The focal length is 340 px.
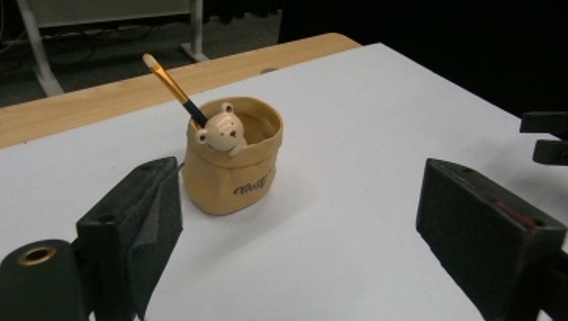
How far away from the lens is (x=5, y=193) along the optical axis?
0.27m

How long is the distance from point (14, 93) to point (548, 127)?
177.9cm

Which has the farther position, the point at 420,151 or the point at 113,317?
the point at 420,151

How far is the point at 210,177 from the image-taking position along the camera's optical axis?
10.61 inches

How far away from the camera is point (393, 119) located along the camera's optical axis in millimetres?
467

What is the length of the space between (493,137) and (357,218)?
0.28m

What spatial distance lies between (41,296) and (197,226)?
0.796 ft

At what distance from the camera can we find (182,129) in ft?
1.23

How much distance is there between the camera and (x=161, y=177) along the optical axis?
0.279 feet

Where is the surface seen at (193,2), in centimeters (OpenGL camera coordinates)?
(-43.6, 75.9, -161.0)

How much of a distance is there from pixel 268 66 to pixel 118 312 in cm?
52.2

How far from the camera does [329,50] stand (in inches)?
25.18

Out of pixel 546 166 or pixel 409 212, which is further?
pixel 546 166

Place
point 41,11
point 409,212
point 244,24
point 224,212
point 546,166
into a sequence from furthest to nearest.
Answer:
point 244,24 → point 41,11 → point 546,166 → point 409,212 → point 224,212

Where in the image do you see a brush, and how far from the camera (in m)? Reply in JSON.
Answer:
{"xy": [172, 88], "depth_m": 0.249}

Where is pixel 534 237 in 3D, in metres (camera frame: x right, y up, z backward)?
(0.048, -0.015, -0.067)

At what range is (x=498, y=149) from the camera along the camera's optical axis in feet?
1.51

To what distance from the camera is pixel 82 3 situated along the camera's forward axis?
54.07 inches
